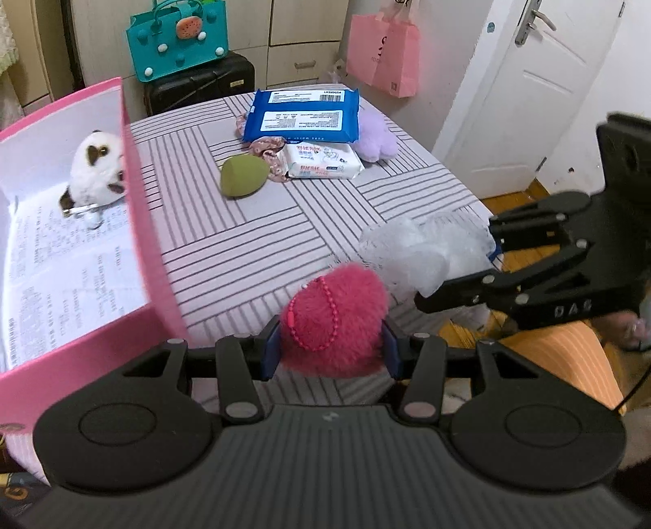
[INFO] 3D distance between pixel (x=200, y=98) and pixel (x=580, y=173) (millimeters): 1802
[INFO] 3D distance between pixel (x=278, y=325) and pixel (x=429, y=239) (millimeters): 105
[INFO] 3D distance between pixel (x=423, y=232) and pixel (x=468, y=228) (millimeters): 33
